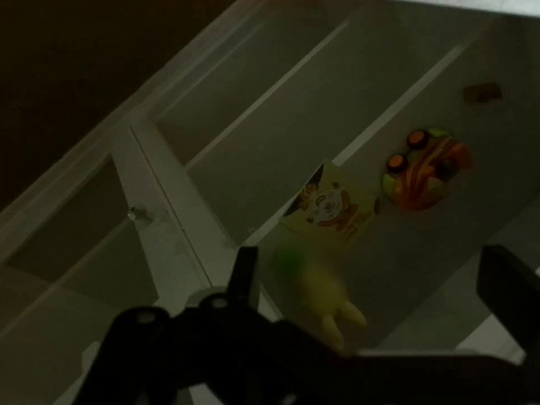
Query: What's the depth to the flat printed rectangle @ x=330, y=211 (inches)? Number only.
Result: 21.8
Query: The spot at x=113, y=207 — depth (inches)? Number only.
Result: 32.6
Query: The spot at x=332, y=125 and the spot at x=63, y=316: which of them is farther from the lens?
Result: spot at x=332, y=125
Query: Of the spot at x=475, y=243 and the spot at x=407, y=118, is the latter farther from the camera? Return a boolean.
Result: false
